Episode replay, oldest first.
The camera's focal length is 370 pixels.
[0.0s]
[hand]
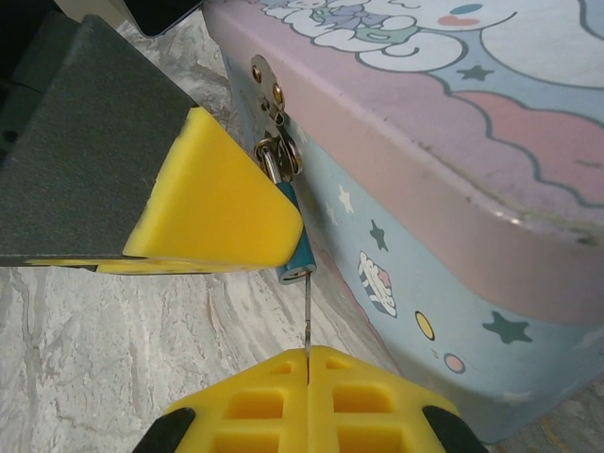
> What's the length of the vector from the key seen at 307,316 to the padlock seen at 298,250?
approx. 8.9 cm
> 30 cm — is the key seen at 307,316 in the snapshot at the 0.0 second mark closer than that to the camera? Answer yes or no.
yes
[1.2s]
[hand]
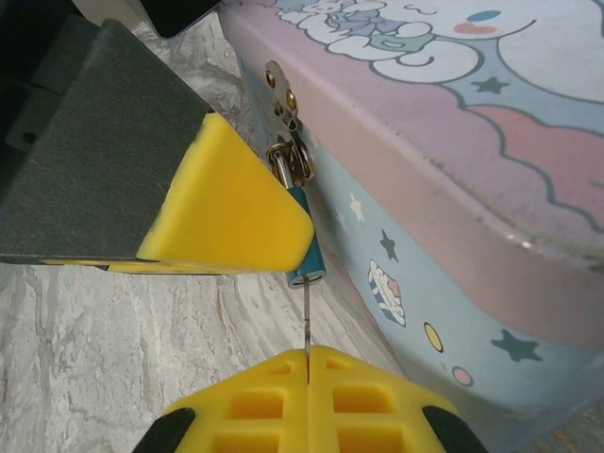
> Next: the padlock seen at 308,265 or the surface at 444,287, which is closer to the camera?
the surface at 444,287
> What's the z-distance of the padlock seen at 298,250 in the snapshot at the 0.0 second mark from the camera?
approx. 9.9 cm
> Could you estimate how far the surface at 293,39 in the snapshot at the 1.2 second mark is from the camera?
approx. 10.1 cm
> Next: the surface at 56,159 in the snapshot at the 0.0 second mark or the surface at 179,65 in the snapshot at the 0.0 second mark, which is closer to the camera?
the surface at 56,159 in the snapshot at the 0.0 second mark
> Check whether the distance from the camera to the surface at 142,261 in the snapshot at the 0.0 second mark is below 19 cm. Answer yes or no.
yes
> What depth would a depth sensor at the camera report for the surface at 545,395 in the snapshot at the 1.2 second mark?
approx. 6.5 cm
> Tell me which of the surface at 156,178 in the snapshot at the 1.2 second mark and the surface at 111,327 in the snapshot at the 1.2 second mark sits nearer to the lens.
the surface at 156,178 in the snapshot at the 1.2 second mark
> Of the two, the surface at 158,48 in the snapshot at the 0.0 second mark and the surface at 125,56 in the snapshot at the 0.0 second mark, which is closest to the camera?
the surface at 125,56 in the snapshot at the 0.0 second mark
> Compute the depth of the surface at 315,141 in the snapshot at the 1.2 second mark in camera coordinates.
approx. 10.2 cm
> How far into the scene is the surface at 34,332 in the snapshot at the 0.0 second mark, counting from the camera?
approx. 26.9 cm
